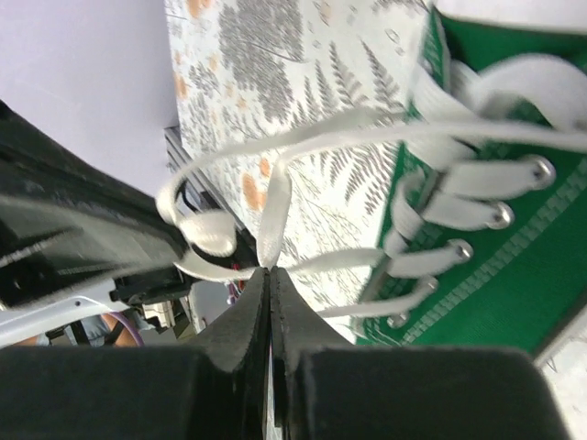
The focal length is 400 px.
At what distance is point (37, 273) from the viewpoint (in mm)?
155

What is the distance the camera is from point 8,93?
0.55m

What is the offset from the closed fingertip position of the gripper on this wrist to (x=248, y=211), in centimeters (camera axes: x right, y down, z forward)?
(-4.2, -3.0, 29.1)

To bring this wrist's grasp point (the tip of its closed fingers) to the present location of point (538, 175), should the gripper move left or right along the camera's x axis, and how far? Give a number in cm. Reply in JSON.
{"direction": "right", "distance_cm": 7.6}

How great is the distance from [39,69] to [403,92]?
57.4 cm

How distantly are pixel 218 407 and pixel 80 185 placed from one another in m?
0.12

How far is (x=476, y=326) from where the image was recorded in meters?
0.15

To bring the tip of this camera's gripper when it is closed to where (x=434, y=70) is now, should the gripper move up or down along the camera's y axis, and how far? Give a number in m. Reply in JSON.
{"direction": "up", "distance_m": 0.066}

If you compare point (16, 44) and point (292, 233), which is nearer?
point (292, 233)

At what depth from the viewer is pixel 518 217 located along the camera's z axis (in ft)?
0.40

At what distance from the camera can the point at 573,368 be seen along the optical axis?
0.16 meters

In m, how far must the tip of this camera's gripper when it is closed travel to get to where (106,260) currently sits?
0.06

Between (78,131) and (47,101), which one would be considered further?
(78,131)

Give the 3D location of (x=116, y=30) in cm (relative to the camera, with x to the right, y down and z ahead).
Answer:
(-26.7, -28.4, 58.1)

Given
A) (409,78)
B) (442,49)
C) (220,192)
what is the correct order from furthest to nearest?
(220,192)
(409,78)
(442,49)

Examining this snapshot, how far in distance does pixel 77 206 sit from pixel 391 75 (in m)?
0.16

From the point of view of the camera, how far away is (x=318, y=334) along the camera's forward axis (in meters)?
0.08

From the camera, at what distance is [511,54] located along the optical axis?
0.11m

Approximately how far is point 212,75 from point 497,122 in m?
0.37

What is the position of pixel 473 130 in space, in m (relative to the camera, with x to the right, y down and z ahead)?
(0.051, -0.026, 0.116)

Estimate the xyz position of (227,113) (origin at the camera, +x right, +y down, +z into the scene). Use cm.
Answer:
(-7.0, -11.3, 41.8)

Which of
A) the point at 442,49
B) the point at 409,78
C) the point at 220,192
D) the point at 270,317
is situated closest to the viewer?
the point at 270,317

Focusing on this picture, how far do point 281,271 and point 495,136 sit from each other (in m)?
0.08

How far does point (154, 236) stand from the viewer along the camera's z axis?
133 millimetres

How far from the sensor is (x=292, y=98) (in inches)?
11.60

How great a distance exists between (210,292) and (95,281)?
0.60 meters

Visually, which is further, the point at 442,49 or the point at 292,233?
the point at 292,233
